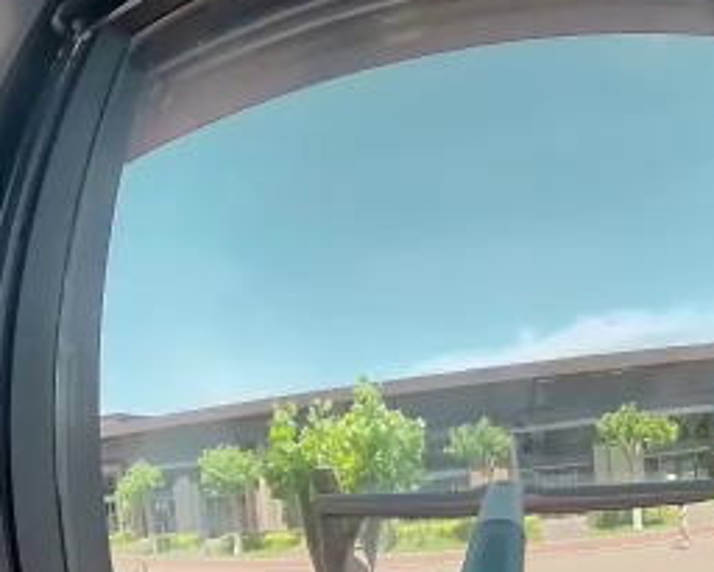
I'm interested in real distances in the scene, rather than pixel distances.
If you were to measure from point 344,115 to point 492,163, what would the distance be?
166 millimetres

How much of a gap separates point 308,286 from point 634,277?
272 mm

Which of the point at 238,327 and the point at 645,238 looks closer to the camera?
the point at 645,238

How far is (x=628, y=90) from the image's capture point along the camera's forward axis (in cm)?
32.5

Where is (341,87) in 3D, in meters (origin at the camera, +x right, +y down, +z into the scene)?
(-0.022, -0.208, 0.461)

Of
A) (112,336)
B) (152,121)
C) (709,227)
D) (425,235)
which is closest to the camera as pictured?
(709,227)

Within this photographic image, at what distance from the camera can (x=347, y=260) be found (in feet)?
1.26

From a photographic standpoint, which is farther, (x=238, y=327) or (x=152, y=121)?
(x=152, y=121)

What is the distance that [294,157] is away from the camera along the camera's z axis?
0.45 metres

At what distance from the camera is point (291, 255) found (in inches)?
16.28

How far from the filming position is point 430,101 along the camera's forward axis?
406 mm

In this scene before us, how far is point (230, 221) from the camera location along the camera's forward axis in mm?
462

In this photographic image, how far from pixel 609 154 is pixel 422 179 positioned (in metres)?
0.16

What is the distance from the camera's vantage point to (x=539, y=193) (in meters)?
0.33

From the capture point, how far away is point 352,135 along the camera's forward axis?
43.2cm

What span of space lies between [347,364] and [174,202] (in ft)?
0.97

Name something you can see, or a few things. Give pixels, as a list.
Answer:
- blade [506,498]

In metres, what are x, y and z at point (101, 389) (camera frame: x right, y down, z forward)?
(-0.305, 0.103, 0.481)
